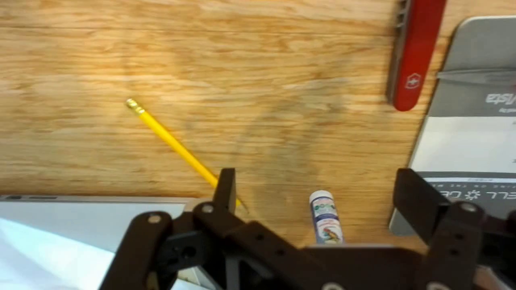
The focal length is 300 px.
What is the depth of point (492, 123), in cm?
23.3
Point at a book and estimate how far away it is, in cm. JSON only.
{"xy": [471, 141], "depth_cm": 24.4}
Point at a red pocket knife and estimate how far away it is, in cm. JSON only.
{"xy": [419, 56], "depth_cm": 19.3}
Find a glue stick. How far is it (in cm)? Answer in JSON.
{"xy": [327, 219], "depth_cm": 25.6}
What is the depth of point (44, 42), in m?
0.202
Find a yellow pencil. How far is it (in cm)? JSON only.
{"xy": [171, 141], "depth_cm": 24.5}
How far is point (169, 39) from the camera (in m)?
0.200
